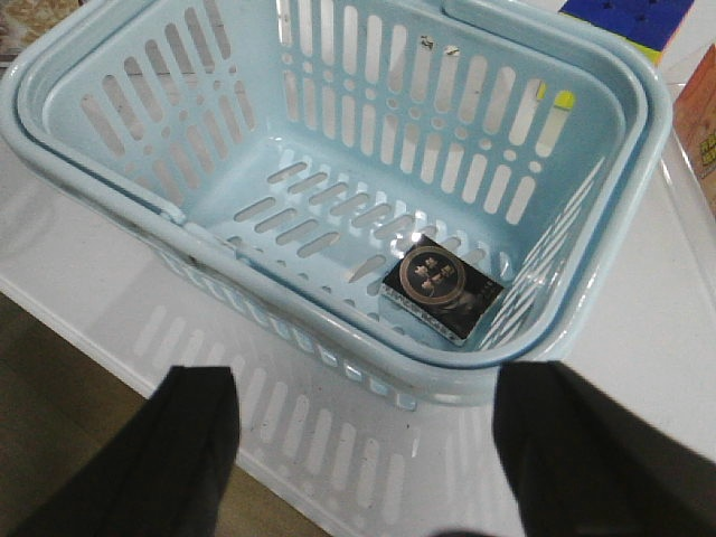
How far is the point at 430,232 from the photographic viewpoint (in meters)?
0.46

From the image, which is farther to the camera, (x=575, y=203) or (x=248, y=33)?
(x=248, y=33)

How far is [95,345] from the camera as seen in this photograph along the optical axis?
0.42 m

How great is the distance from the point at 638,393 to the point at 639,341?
0.04 meters

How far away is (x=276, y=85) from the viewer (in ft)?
1.51

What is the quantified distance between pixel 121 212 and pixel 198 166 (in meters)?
0.19

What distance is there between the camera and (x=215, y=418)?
95 millimetres

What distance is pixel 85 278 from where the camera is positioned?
1.460 ft

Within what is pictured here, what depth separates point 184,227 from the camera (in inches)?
9.97

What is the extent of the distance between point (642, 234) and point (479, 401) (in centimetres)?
31.8

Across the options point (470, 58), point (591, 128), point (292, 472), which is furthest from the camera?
point (292, 472)

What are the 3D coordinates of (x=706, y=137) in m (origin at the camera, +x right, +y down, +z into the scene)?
(0.292, -0.098, 0.461)

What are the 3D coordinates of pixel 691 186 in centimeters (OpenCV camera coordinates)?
(29.0, -6.0, 47.8)

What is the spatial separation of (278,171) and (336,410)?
0.700 ft

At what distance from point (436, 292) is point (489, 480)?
0.13m

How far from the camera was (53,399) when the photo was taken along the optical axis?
3.826 feet

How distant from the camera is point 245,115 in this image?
46.1 cm

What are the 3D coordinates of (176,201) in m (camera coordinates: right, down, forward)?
(-0.141, -0.042, 0.437)

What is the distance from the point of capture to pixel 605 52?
0.30m

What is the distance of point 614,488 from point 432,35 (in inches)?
12.56

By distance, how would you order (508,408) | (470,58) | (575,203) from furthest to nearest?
(470,58), (575,203), (508,408)

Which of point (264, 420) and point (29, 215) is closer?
point (264, 420)

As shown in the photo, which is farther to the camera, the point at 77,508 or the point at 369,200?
the point at 369,200
